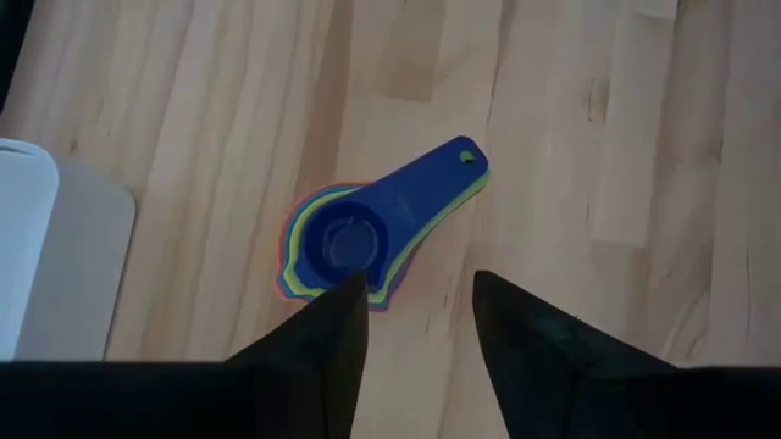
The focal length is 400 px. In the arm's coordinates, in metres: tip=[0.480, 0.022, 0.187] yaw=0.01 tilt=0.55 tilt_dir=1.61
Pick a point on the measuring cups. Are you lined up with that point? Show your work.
Measuring cups: pixel (355, 239)
Where the gripper would land: (414, 298)
Gap right in the image ~ -0.037 m
Gap up in the image ~ 0.035 m
Image right, in the arm's axes = (cos(yaw), sin(yaw)) = (cos(0.01), sin(0.01)) = (1.000, 0.010)
Image up, in the arm's axes = (-sin(yaw), cos(yaw)) = (-0.010, 1.000)
Move = gap right * image right + gap up * image up = -0.037 * (1.000, 0.010) + 0.035 * (-0.010, 1.000) = (-0.037, 0.035) m
New position = tip + move = (0.480, 0.022) + (-0.037, 0.035) = (0.443, 0.057) m
Length of the move = sqrt((-0.037)**2 + 0.035**2) = 0.051 m
Lined up (within 0.02 m)? 0.051 >= 0.02, so no
